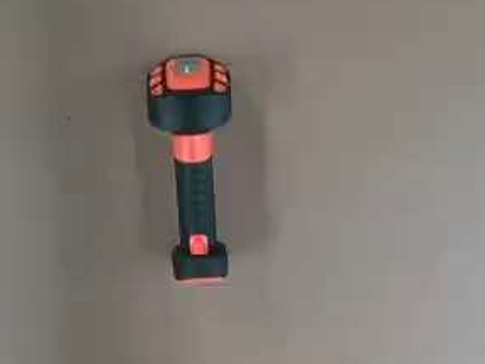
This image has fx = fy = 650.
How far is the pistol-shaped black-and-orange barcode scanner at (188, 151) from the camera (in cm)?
54.6
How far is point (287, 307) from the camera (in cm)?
62.9
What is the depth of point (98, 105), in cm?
58.4
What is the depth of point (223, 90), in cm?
52.7
